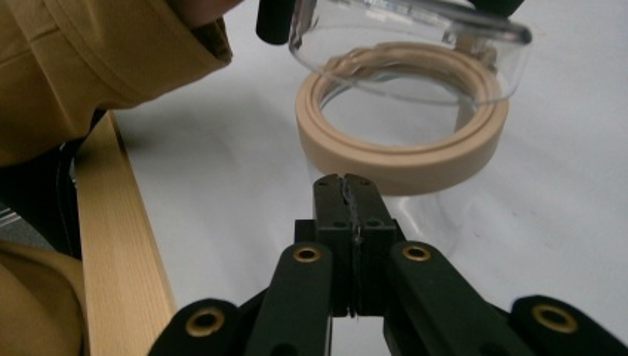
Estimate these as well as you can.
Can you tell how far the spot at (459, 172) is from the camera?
around 11.0 centimeters
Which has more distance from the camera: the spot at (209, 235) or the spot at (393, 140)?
the spot at (393, 140)
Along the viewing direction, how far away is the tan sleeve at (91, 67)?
around 20.4 centimeters
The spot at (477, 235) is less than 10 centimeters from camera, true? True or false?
false
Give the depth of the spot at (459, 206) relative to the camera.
around 19.3 centimeters
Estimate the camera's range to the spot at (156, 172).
around 24.6 centimeters
